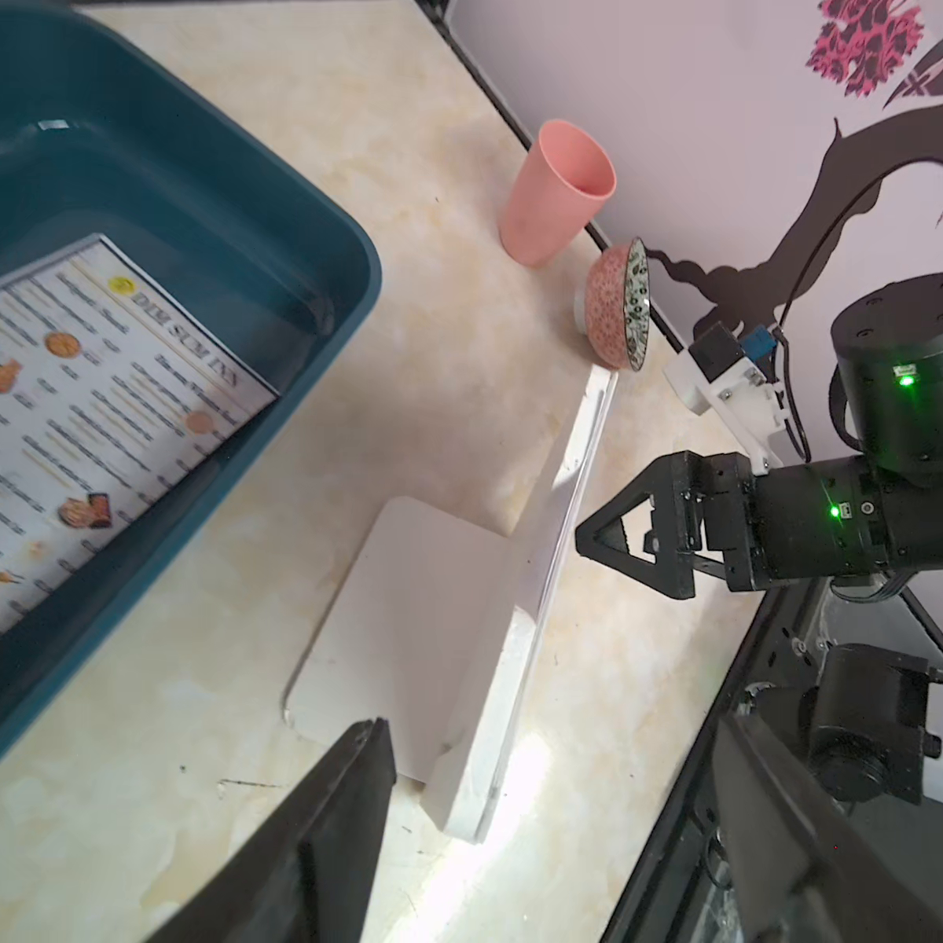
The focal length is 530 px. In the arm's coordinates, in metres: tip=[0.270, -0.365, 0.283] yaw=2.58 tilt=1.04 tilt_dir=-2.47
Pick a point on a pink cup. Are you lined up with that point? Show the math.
Pink cup: pixel (541, 210)
Where the gripper would land if lowered vertically: (318, 748)
Error right in the image ≈ 0.097 m
Error up in the image ≈ 0.390 m
Image right, in the arm's axes = (cos(yaw), sin(yaw)) = (cos(2.58), sin(2.58)) = (-0.846, 0.533)
Image up, in the arm's axes = (-sin(yaw), cos(yaw)) = (-0.533, -0.846)
Move = error right × image right + error up × image up = 0.097 × (-0.846, 0.533) + 0.390 × (-0.533, -0.846) = (-0.290, -0.278) m
Goal = tip + move = (0.270, -0.365) + (-0.290, -0.278) = (-0.020, -0.643) m
Distance to move = √((-0.290)² + (-0.278)²) = 0.402 m
Lined up (within 0.02 m)? 0.402 ≥ 0.02, so no
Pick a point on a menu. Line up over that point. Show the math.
Menu: pixel (1, 430)
Where the gripper would land if lowered vertically: (318, 748)
Error right in the image ≈ -0.184 m
Error up in the image ≈ 0.138 m
Image right, in the arm's axes = (cos(yaw), sin(yaw)) = (cos(2.58), sin(2.58)) = (-0.846, 0.533)
Image up, in the arm's axes = (-sin(yaw), cos(yaw)) = (-0.533, -0.846)
Move = error right × image right + error up × image up = -0.184 × (-0.846, 0.533) + 0.138 × (-0.533, -0.846) = (0.082, -0.215) m
Goal = tip + move = (0.270, -0.365) + (0.082, -0.215) = (0.352, -0.580) m
Distance to move = √(0.082² + (-0.215)²) = 0.230 m
Lined up before the move (within 0.02 m)? 0.230 ≥ 0.02, so no
